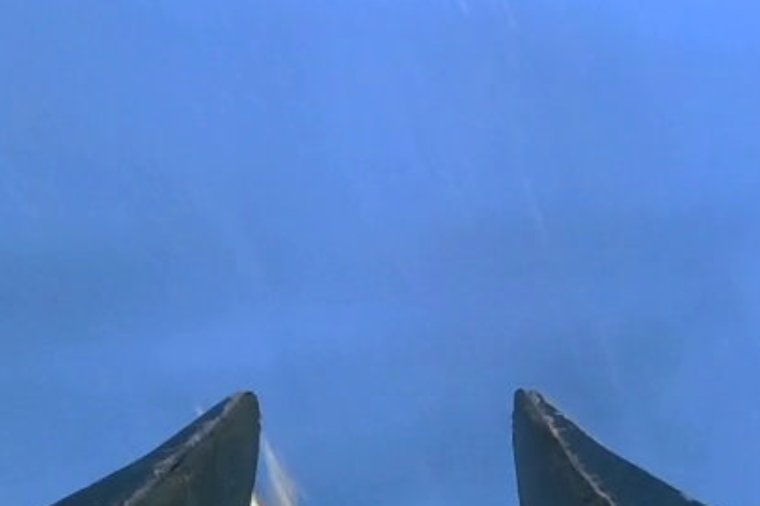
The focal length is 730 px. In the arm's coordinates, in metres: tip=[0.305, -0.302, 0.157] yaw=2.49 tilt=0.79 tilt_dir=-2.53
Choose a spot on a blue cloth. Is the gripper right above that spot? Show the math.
Blue cloth: at (621, 147)
Going straight down, the gripper lands at: (298, 314)
Offset right in the image ~ 0.139 m
Offset up in the image ~ 0.067 m
Image right, in the arm's axes = (cos(yaw), sin(yaw)) = (cos(2.49), sin(2.49)) = (-0.795, 0.606)
Image up, in the arm's axes = (-sin(yaw), cos(yaw)) = (-0.606, -0.795)
Move = offset right * image right + offset up * image up = 0.139 * (-0.795, 0.606) + 0.067 * (-0.606, -0.795) = (-0.151, 0.031) m
Target = tip + move = (0.305, -0.302) + (-0.151, 0.031) = (0.154, -0.271) m
Distance to move = sqrt((-0.151)**2 + 0.031**2) = 0.154 m
Lined up (within 0.02 m)? 0.154 >= 0.02, so no
